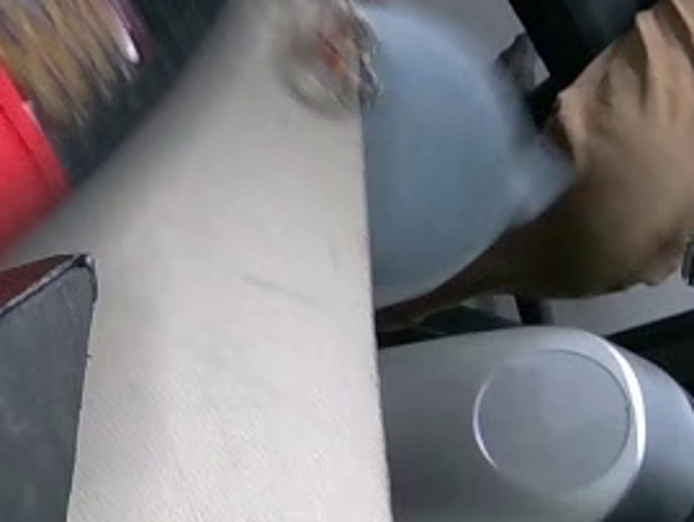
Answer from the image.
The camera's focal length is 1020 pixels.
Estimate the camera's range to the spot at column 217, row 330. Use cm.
~16.4 cm
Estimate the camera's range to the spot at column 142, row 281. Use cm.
~15.8 cm
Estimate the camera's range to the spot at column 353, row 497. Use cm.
~16.4 cm
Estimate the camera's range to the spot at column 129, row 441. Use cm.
~14.7 cm
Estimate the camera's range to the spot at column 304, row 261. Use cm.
~17.9 cm
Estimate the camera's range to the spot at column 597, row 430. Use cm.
~38.4 cm
